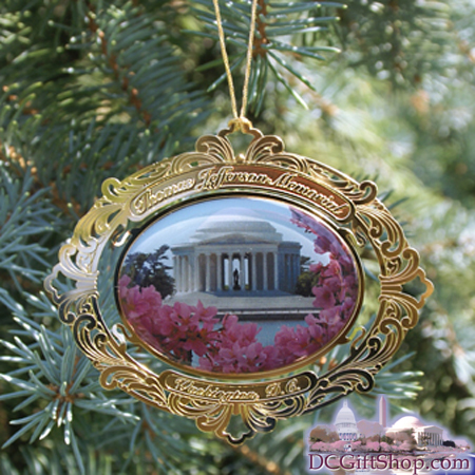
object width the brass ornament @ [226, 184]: 8.2 cm
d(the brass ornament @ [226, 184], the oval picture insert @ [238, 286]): 2.2 cm
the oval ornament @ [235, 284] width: 8.2 cm
